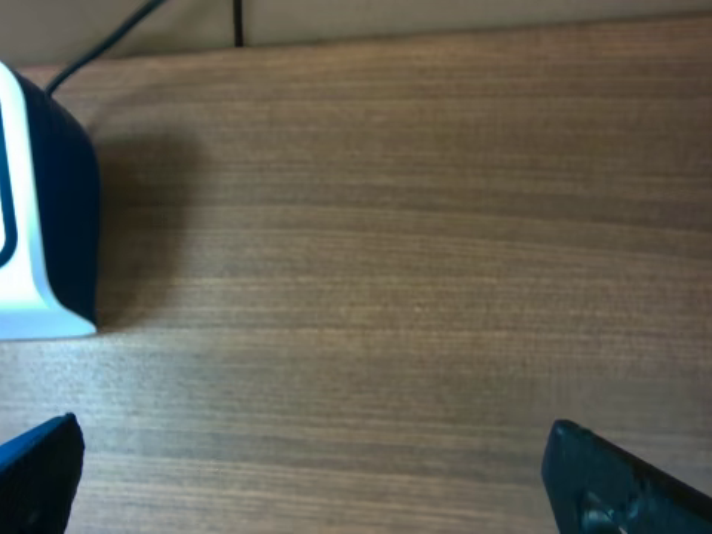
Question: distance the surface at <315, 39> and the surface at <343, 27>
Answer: about 0.019 m

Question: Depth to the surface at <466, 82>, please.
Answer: about 0.271 m

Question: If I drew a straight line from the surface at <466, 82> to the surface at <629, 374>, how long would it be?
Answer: about 0.170 m

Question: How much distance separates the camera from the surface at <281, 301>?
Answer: about 0.247 m

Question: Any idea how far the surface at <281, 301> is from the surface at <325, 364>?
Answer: about 0.039 m

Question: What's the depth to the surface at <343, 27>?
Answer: about 0.275 m

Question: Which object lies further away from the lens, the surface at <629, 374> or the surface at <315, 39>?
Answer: the surface at <315, 39>

